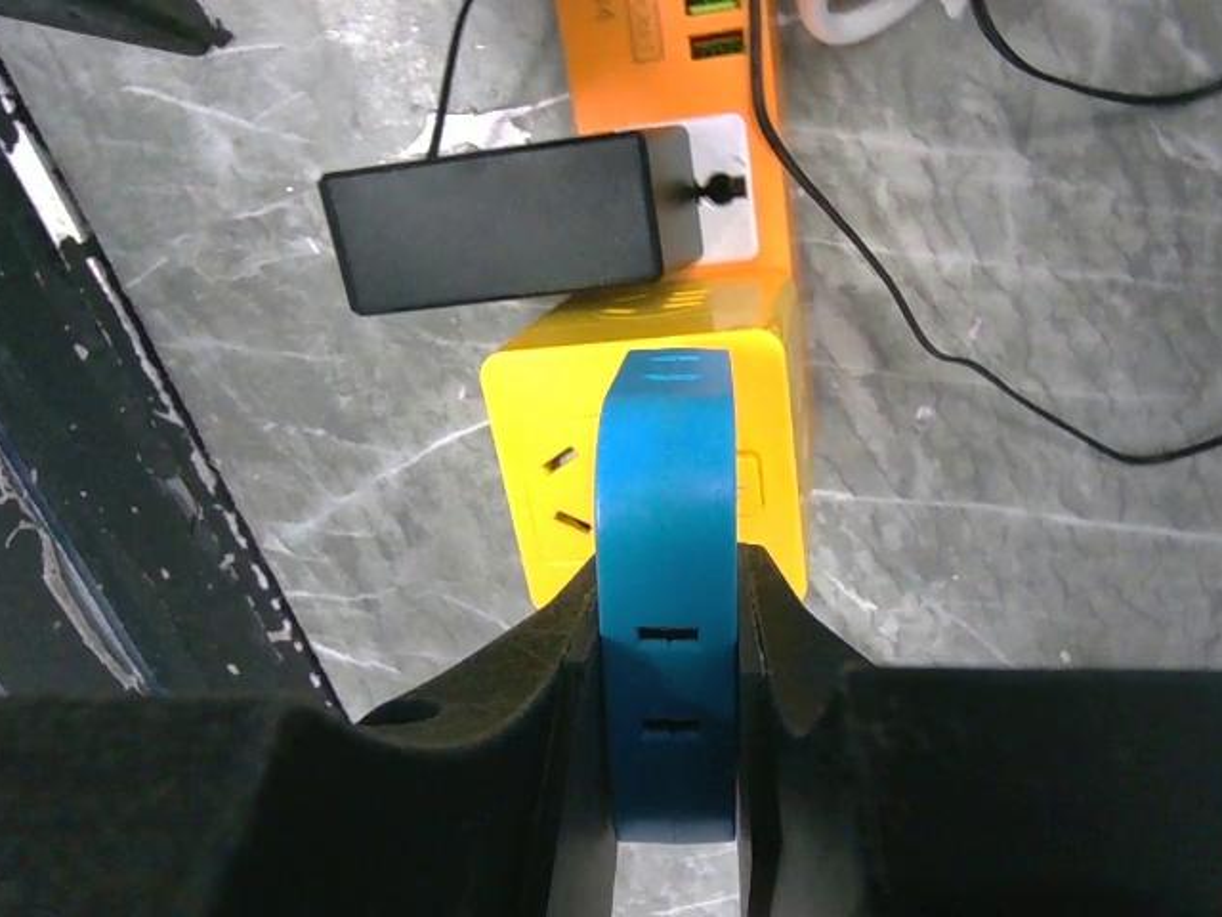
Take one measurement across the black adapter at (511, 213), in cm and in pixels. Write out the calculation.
Actual size ≈ 2.8 cm
Edge pixels: (503, 149), (523, 295)
Size in pixels = sqrt((523 - 503)^2 + (295 - 149)^2) = 147 px
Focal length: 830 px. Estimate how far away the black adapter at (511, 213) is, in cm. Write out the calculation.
Distance from the camera = focal length * actual size / size in pixels = 830 * 2.8 / 147 = 15.8 cm
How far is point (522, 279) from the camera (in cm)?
16.8
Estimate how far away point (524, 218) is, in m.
0.164
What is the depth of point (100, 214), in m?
0.244
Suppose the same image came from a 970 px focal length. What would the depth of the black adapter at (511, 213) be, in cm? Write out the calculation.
Distance from the camera = focal length * actual size / size in pixels = 970 * 2.8 / 147 = 18.5 cm
